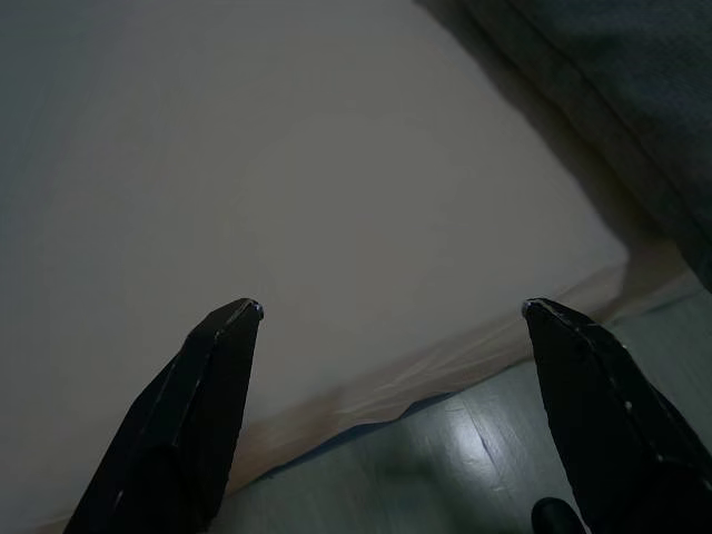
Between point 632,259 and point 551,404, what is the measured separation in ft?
0.99

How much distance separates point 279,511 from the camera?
665 millimetres

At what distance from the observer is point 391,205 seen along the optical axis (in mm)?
368

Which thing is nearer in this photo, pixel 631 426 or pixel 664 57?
pixel 631 426

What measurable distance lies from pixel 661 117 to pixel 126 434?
331 millimetres

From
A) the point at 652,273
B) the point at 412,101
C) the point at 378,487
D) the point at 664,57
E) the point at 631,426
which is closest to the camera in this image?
the point at 631,426

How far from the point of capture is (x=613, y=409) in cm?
7.3

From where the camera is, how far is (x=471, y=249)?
35.0cm

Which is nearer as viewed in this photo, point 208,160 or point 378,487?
point 208,160

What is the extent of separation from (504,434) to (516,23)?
1.909ft

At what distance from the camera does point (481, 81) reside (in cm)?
42.3

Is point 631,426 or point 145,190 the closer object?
point 631,426

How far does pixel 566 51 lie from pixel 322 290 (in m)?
0.24

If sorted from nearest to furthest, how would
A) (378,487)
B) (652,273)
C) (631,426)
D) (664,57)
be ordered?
(631,426), (664,57), (652,273), (378,487)

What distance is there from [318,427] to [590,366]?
0.886ft

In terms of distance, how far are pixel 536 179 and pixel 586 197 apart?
4.1cm

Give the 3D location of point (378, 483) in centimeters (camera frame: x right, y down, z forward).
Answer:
(3.0, 33.0, 68.0)

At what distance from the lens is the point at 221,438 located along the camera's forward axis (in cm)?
8.5

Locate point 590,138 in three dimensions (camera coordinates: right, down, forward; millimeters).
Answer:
(172, -93, 338)

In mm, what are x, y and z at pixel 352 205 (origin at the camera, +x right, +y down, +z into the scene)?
(-6, -47, 369)

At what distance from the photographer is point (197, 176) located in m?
0.39

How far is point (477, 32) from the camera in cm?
42.9

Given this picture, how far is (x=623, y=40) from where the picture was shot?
29.3 cm
